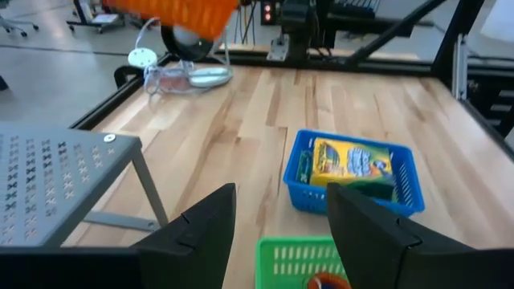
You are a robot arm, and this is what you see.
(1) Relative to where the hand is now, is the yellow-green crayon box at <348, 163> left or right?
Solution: right
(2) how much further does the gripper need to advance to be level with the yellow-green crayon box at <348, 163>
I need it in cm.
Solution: 20.9
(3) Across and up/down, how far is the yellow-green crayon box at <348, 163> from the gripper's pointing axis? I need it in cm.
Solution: 10.4 to the right, 7.8 down
